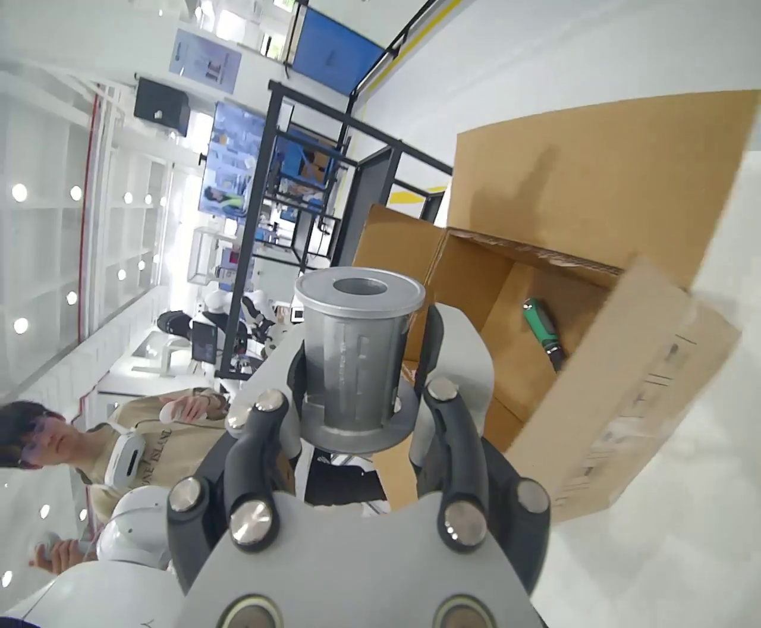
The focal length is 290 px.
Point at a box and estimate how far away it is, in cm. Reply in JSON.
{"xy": [643, 345], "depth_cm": 18.5}
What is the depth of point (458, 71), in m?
1.795
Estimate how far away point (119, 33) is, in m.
2.589
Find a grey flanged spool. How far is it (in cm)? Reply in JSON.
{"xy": [358, 313], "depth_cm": 9.6}
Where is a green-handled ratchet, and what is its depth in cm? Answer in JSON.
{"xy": [535, 313], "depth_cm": 41.2}
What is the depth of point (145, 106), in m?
3.057
